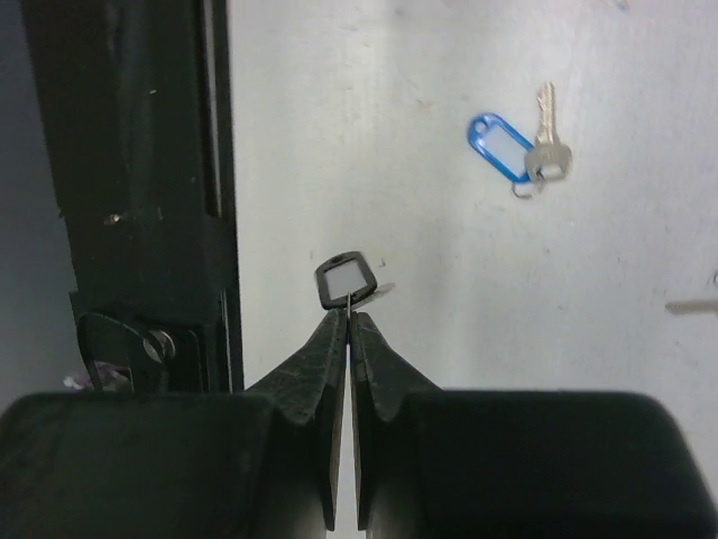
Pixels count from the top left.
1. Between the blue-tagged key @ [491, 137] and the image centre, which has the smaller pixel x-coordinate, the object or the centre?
the centre
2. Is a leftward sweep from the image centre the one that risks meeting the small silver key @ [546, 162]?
no
